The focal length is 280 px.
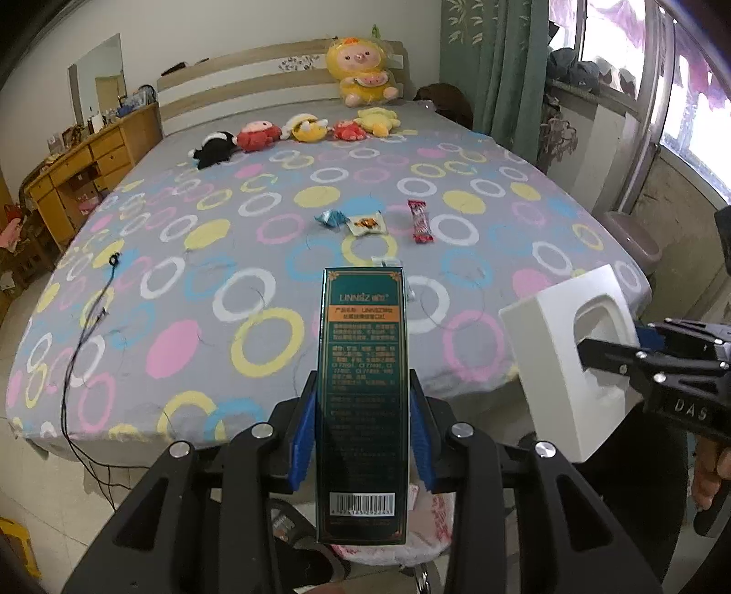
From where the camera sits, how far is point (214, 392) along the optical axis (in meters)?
0.307

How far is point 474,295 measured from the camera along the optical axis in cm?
41.3

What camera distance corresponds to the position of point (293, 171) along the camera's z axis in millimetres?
729

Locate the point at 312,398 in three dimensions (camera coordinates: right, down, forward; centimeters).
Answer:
(-1.8, 3.3, 9.7)

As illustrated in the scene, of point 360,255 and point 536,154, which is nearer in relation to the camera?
point 360,255

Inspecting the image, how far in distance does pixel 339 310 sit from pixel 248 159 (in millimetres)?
974

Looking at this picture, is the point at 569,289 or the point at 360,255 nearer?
the point at 569,289

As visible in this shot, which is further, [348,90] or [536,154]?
[348,90]

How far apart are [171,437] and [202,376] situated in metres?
0.098

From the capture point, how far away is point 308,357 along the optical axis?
0.345 m

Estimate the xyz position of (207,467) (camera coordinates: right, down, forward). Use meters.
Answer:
(-0.044, 0.046, 0.061)

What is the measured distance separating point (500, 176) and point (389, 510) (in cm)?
92.5

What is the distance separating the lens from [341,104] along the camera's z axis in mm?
1447

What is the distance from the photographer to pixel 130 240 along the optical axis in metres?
0.541

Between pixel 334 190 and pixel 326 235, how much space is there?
19.3 cm

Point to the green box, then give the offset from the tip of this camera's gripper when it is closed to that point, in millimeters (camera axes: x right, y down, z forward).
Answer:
(362, 393), offset (0, -3, -30)

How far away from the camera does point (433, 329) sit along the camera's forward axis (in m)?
0.373

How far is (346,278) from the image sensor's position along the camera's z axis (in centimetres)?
11.6
